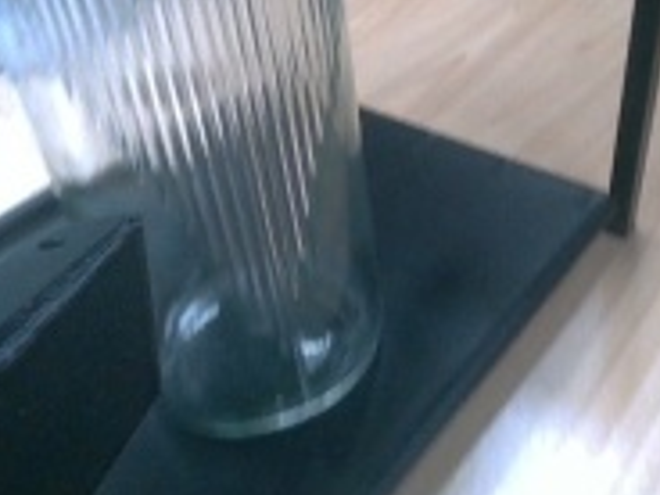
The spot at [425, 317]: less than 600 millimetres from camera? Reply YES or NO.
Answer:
YES
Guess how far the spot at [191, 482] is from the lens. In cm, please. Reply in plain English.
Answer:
The spot at [191, 482] appears at a camera distance of 22.5 centimetres.
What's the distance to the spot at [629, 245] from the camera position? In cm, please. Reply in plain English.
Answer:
In this image, the depth of the spot at [629, 245] is roughly 29.0 centimetres.
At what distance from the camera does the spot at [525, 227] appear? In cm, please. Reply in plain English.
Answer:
The spot at [525, 227] has a depth from the camera of 28.7 centimetres.
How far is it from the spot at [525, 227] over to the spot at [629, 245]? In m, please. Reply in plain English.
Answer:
The 3D distance between the spot at [525, 227] and the spot at [629, 245] comes to 0.043 metres.
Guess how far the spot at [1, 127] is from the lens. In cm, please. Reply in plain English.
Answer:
Seen from the camera, the spot at [1, 127] lies at a depth of 41.7 centimetres.
